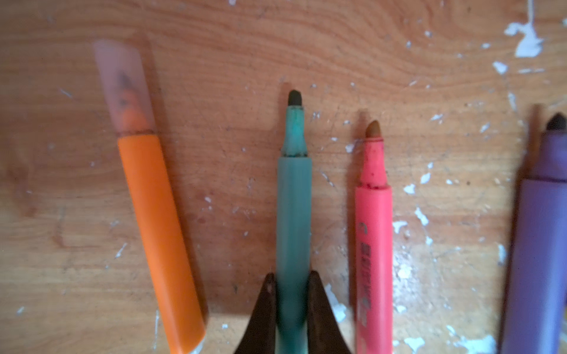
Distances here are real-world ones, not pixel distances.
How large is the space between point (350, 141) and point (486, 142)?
61mm

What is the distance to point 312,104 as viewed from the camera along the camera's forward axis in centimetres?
9.1

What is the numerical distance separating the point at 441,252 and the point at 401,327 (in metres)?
0.040

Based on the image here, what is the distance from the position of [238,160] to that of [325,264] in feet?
0.209

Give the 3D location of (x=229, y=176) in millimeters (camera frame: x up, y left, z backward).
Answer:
(-3, 28, -95)

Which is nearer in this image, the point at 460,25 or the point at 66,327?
the point at 460,25

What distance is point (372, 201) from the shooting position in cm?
8.2

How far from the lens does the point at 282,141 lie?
0.305 ft

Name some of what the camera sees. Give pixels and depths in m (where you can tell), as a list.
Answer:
- slim green felt-tip pen (294, 214)
- pink-red pen (374, 245): 0.083 m
- clear-capped orange pen (159, 229)

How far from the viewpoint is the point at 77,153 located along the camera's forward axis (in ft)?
0.318

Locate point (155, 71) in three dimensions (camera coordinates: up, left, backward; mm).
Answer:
(43, 62, -92)

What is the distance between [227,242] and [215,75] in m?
0.074

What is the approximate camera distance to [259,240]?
0.321 ft

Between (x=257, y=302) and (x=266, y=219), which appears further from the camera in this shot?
(x=266, y=219)

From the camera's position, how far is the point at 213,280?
3.97 inches

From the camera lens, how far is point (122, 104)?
83mm

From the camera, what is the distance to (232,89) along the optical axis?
0.092 metres
